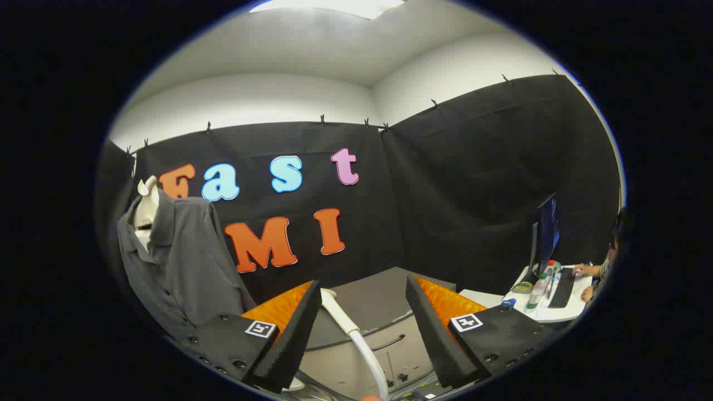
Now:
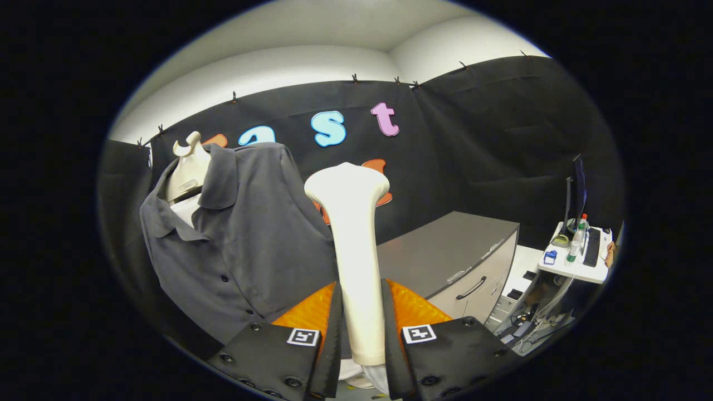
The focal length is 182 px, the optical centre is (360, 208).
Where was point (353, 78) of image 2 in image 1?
[321, 119]
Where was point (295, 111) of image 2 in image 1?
[257, 153]
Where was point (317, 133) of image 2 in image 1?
[274, 178]
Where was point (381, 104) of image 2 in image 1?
[344, 150]
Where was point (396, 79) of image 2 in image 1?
[366, 121]
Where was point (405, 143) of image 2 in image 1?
[364, 192]
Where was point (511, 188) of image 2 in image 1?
[470, 237]
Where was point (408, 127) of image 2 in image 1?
[369, 175]
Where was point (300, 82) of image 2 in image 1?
[272, 122]
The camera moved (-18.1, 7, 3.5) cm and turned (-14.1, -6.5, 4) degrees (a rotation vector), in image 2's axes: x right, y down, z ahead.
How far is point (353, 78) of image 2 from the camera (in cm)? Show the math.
Same point in image 1: (321, 119)
Lens distortion: too large to triangulate
Estimated depth ≈ 106.5 cm
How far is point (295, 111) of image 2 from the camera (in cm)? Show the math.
Same point in image 1: (257, 153)
Lens distortion: too large to triangulate
Estimated depth ≈ 90.4 cm
